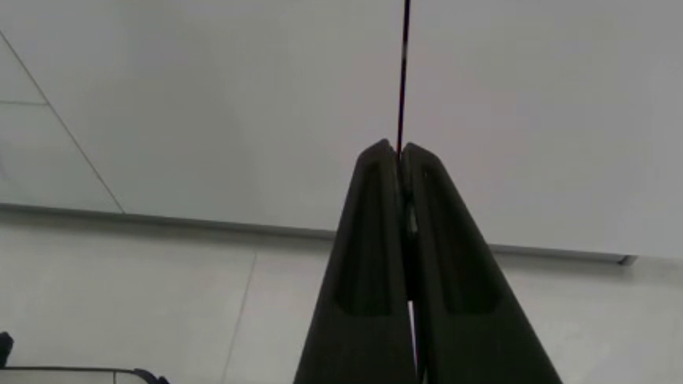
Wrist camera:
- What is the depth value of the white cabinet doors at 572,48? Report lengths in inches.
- 15in
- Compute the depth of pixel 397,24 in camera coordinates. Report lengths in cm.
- 40cm
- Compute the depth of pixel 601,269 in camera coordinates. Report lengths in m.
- 0.73m
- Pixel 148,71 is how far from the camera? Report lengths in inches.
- 19in
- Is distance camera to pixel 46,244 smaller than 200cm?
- yes
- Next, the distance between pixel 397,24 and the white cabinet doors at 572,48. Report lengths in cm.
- 14cm
